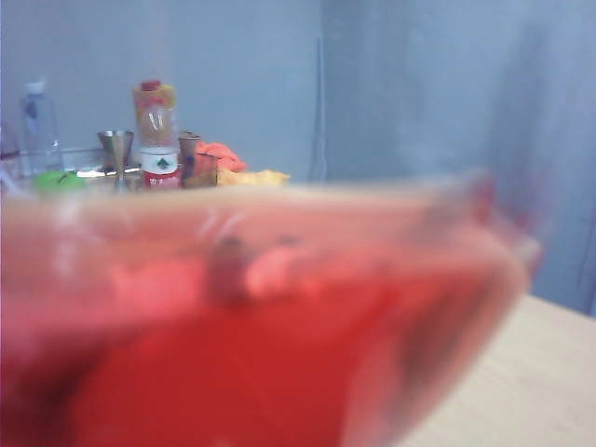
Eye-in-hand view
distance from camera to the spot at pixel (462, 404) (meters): 0.397
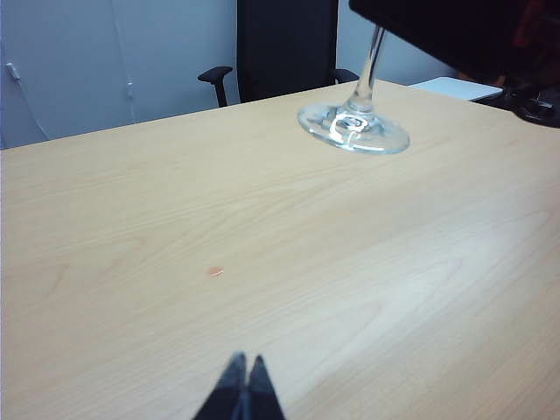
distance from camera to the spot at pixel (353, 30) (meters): 2.186
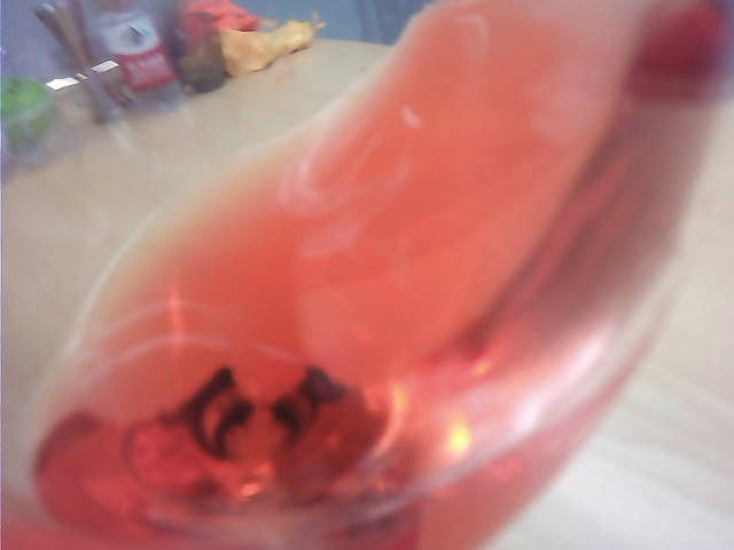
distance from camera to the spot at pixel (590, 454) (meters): 0.241
